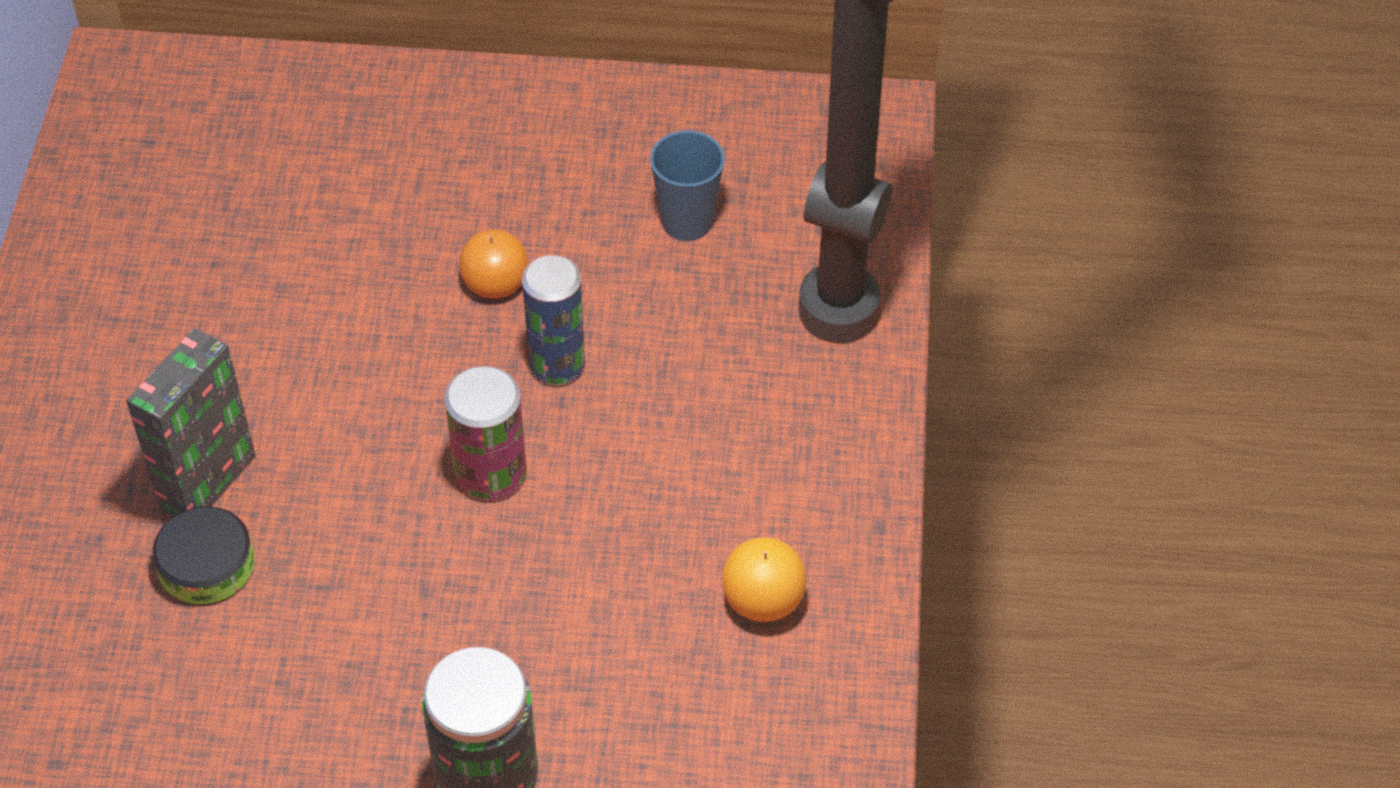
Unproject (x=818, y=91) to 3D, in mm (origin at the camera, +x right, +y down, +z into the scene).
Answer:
(122, -312, 2458)

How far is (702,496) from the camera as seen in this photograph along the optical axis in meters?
2.16

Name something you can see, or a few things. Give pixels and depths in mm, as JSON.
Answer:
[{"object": "cup", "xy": [687, 182], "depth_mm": 2342}, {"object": "can", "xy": [486, 433], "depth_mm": 2065}]

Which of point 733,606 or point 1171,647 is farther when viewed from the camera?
point 1171,647

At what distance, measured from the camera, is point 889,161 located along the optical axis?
7.879ft

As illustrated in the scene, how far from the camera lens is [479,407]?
206.5 centimetres

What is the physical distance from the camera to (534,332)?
2171mm

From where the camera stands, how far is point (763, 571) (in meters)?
2.03

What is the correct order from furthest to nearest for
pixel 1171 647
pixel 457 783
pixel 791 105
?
pixel 1171 647 > pixel 791 105 > pixel 457 783

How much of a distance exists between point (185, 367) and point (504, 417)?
27.4 centimetres

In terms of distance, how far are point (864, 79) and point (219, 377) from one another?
609mm

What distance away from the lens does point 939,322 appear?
10.737ft

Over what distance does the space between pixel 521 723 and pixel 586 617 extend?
0.21m

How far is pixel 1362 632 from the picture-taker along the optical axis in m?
2.98

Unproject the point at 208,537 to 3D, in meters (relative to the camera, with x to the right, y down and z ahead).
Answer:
(-0.430, 0.126, 2.086)

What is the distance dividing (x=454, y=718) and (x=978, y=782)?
1143mm

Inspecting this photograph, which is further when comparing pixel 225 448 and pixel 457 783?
pixel 225 448

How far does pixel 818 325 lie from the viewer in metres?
2.25
